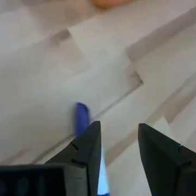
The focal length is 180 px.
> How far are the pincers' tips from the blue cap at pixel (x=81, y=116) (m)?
~0.060 metres.
